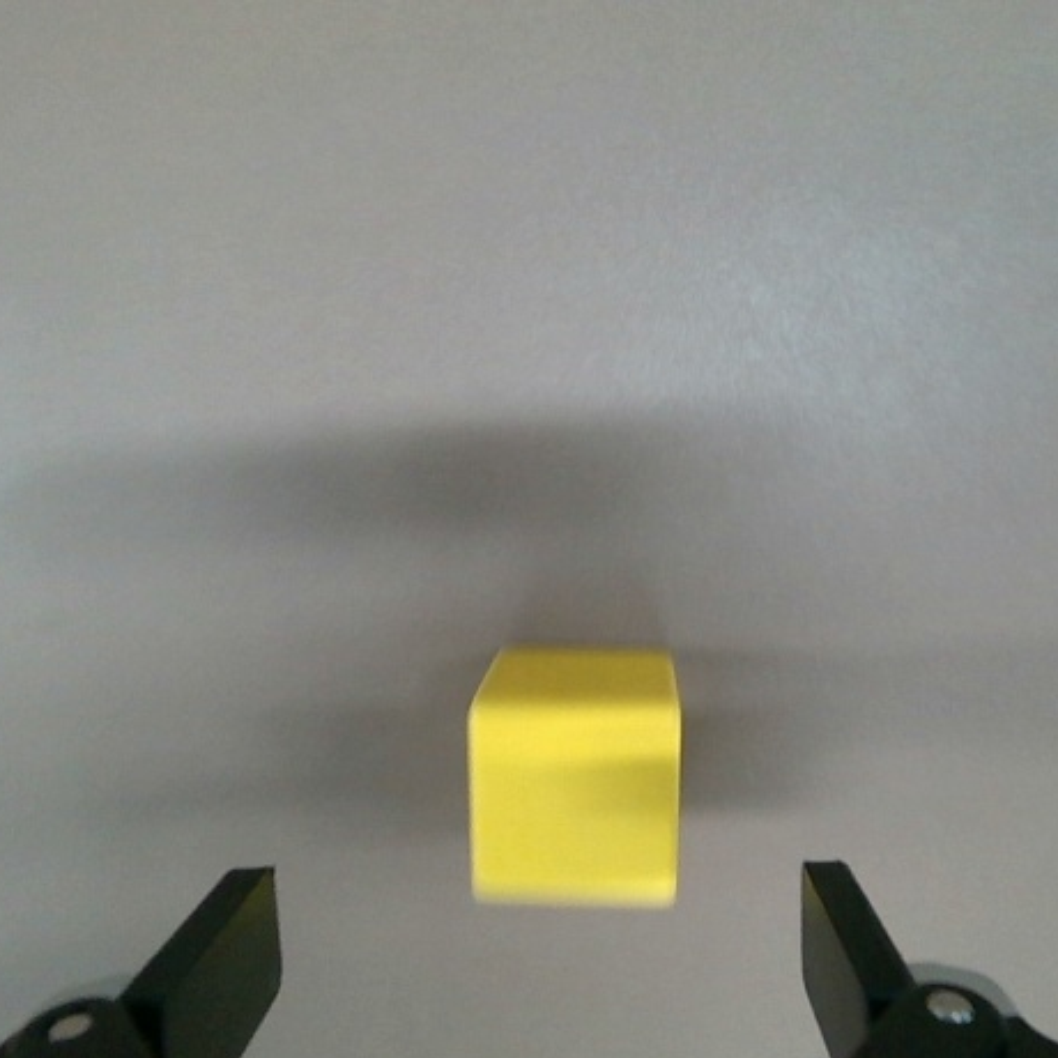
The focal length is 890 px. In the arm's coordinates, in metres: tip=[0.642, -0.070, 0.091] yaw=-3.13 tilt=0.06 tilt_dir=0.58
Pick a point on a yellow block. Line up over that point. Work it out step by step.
Yellow block: at (576, 730)
Where the gripper would land: (558, 793)
Gap right in the picture: about 0.004 m
Gap up in the picture: about 0.015 m
Picture right, in the arm's axes = (cos(yaw), sin(yaw)) = (cos(-3.13), sin(-3.13)) = (-1.000, -0.012)
Picture up, in the arm's axes = (-sin(yaw), cos(yaw)) = (0.012, -1.000)
Move = gap right * picture right + gap up * picture up = 0.004 * (-1.000, -0.012) + 0.015 * (0.012, -1.000) = (-0.004, -0.015) m
Goal = tip + move = (0.642, -0.070) + (-0.004, -0.015) = (0.638, -0.085) m
Distance to move = sqrt((-0.004)^2 + (-0.015)^2) = 0.016 m
Already lined up (within 0.02 m)? 0.016 < 0.02, so yes
